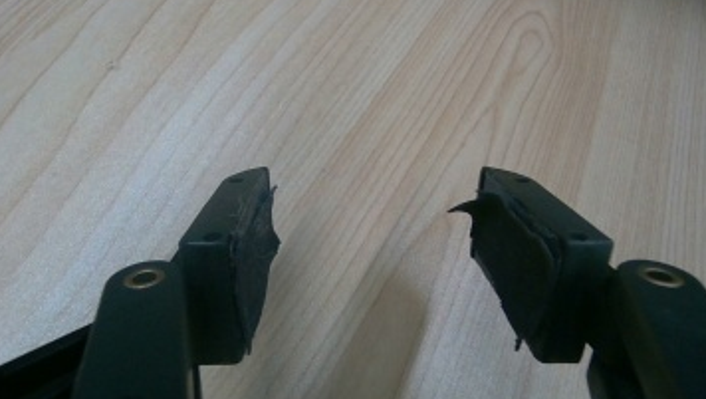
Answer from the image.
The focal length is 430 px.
Measured from the camera, the farther of the surface at x=667, y=48 and the surface at x=62, y=217 is the surface at x=667, y=48.
Measured in 3D, the distance from the surface at x=320, y=282 to the surface at x=62, y=217 is 6.8 centimetres.
Of the surface at x=387, y=268 and the surface at x=526, y=193, the shallower in depth is the surface at x=526, y=193.
From where the picture was taken, the surface at x=12, y=40 is about 13.0 centimetres away.
